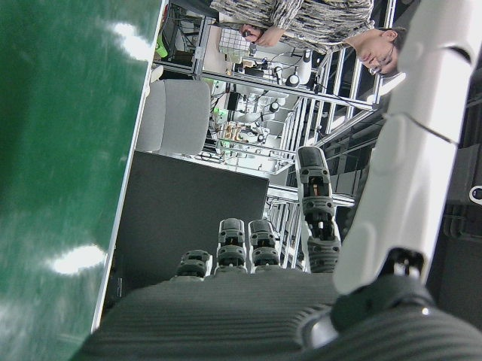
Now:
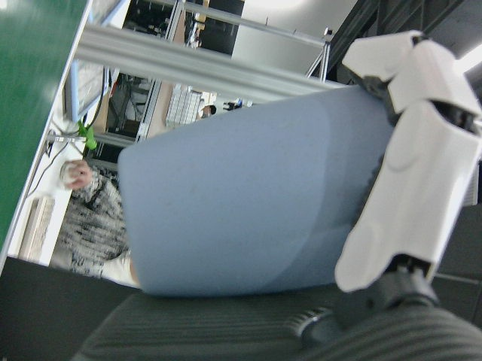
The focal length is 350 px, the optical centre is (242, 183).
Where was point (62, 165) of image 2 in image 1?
hidden
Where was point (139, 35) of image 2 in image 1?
out of view
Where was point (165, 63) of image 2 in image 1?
out of view
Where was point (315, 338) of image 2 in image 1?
on the gripper
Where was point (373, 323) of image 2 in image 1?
on the gripper
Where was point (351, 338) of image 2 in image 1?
on the gripper
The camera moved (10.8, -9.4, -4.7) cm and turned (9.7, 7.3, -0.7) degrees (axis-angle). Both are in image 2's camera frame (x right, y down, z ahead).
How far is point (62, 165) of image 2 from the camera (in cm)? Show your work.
Same point in image 1: hidden, so can't triangulate
Estimated depth ≈ 108.9 cm
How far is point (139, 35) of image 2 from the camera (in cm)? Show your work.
Same point in image 1: out of view, so can't triangulate
Estimated depth ≈ 58.0 cm
